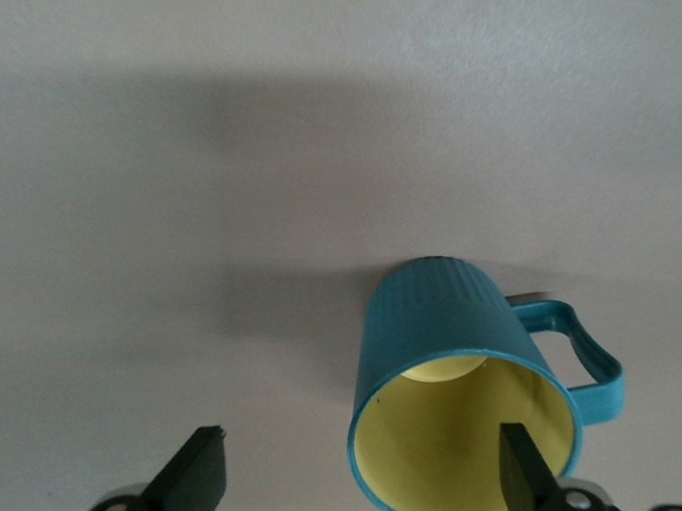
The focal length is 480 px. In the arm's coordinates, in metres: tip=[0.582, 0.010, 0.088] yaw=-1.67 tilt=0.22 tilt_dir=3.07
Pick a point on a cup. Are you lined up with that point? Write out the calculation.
Cup: at (452, 368)
Going straight down, the gripper lands at: (362, 433)
Offset right in the image: about 0.044 m
Offset up in the image: about -0.031 m, after correcting for the viewing angle (in raw pixels, the point is above the landing spot)
Image right, in the arm's axes = (cos(yaw), sin(yaw)) = (cos(-1.67), sin(-1.67)) = (-0.099, -0.995)
Image up, in the arm's axes = (-sin(yaw), cos(yaw)) = (0.995, -0.099)
Move = offset right * image right + offset up * image up = 0.044 * (-0.099, -0.995) + (-0.031) * (0.995, -0.099) = (-0.035, -0.041) m
Target = tip + move = (0.582, 0.010) + (-0.035, -0.041) = (0.547, -0.031) m
Distance to move = sqrt((-0.035)^2 + (-0.041)^2) = 0.054 m
Lined up (within 0.02 m)? 0.054 >= 0.02, so no
